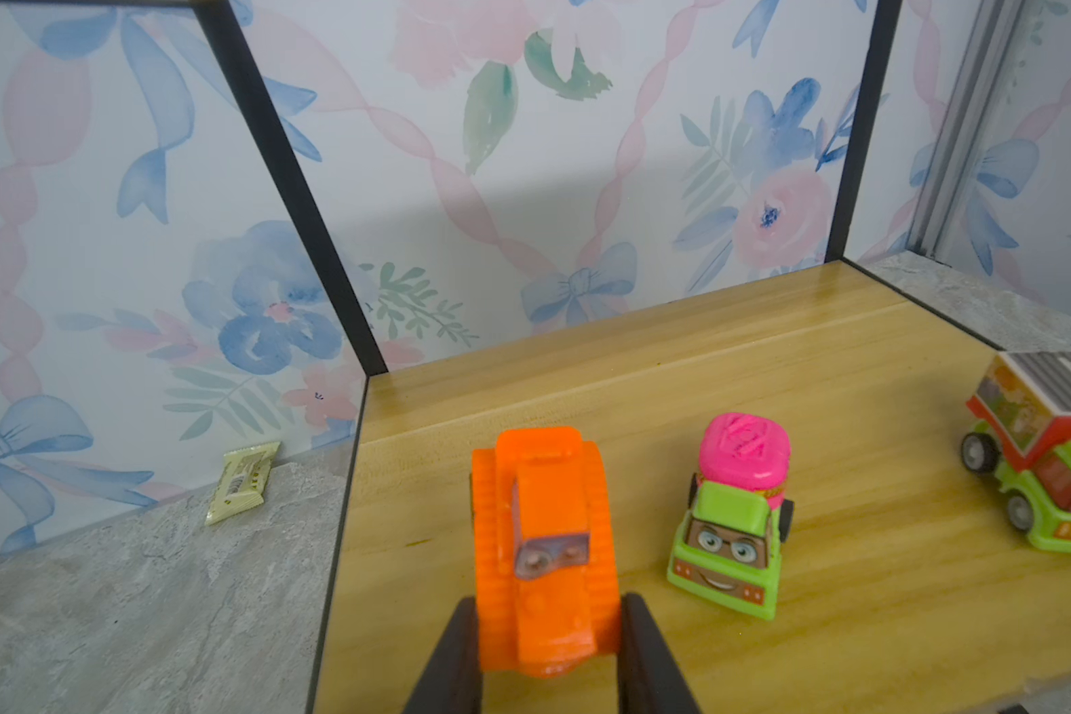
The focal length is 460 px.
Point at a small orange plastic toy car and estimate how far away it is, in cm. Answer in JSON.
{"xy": [545, 554], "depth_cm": 8.1}
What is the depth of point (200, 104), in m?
0.343
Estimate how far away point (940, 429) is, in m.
0.175
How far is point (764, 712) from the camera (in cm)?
11.6
